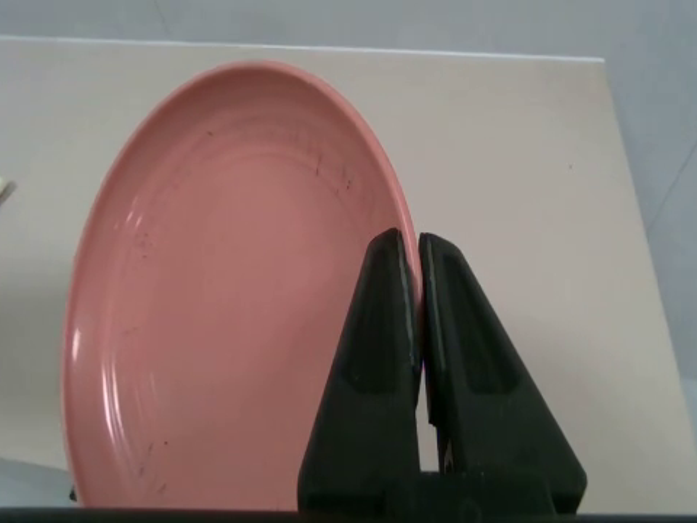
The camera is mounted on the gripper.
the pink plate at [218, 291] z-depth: 18.8 centimetres
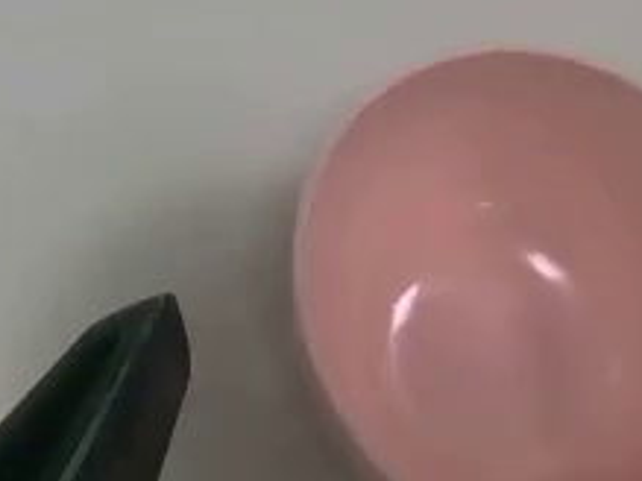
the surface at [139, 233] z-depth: 30.8 centimetres
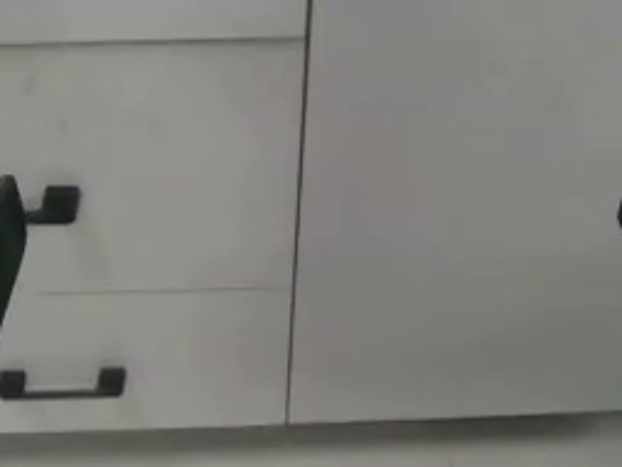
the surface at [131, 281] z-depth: 57.1 centimetres
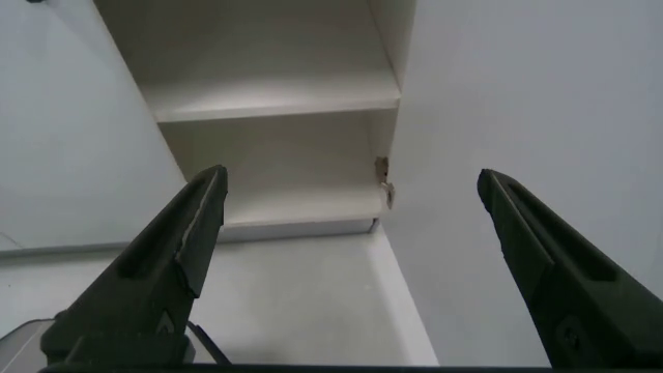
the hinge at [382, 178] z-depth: 67.0 centimetres
